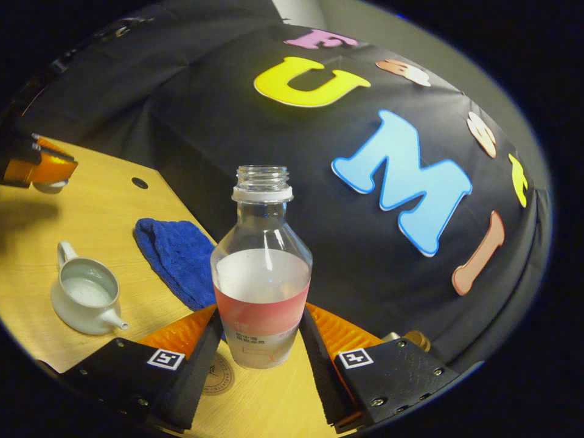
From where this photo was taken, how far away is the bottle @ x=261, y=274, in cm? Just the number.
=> 7.9
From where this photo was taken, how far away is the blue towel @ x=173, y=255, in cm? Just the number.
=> 26.9
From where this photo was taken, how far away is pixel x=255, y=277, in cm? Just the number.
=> 7.8
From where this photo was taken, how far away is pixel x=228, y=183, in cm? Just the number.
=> 49.9
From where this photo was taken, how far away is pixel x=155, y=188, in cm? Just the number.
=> 48.6
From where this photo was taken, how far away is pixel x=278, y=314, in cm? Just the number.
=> 8.2
